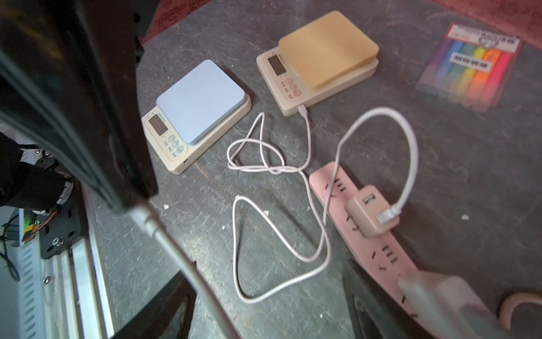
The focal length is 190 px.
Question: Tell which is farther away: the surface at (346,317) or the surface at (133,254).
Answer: the surface at (133,254)

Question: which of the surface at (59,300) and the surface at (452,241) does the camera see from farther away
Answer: the surface at (59,300)

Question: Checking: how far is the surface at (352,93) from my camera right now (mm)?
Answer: 316 millimetres

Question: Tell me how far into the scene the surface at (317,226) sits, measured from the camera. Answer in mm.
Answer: 251 millimetres

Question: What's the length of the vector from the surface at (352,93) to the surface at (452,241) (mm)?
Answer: 228 millimetres

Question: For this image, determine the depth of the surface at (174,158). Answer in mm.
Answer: 305 millimetres

